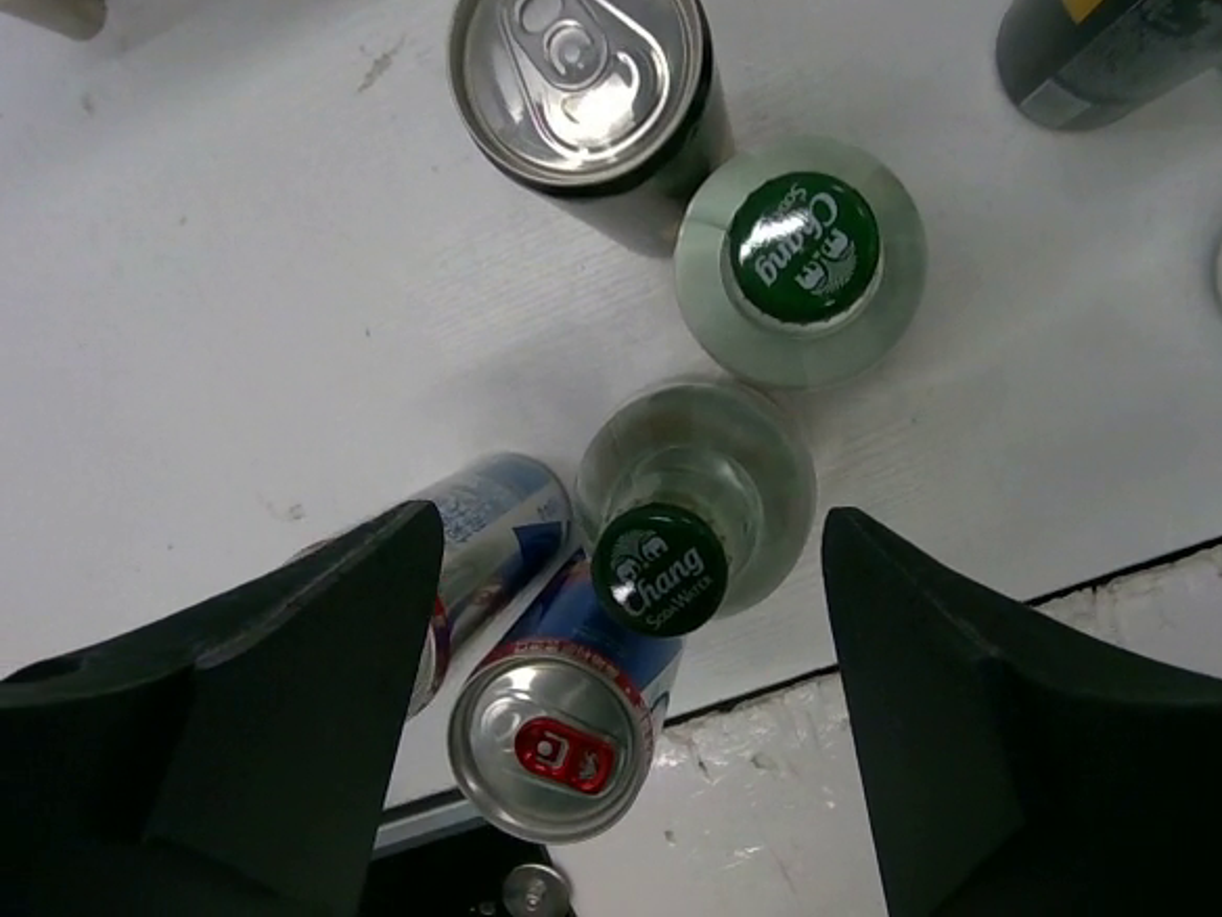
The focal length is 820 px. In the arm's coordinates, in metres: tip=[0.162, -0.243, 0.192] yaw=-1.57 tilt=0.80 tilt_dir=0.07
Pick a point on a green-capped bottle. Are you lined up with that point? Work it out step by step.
Green-capped bottle: at (802, 237)
Going straight down, the gripper lands at: (634, 513)
Error right in the image ≈ 0.030 m
Error up in the image ≈ 0.050 m
Image right, in the arm's axes = (cos(yaw), sin(yaw)) = (cos(-1.57), sin(-1.57)) = (0.001, -1.000)
Image up, in the arm's axes = (-sin(yaw), cos(yaw)) = (1.000, 0.001)
Move = error right × image right + error up × image up = 0.030 × (0.001, -1.000) + 0.050 × (1.000, 0.001) = (0.050, -0.030) m
New position = tip + move = (0.162, -0.243) + (0.050, -0.030) = (0.212, -0.273) m
Length of the move = √(0.050² + (-0.030)²) = 0.058 m
Lined up (within 0.02 m)? 0.058 ≥ 0.02, so no
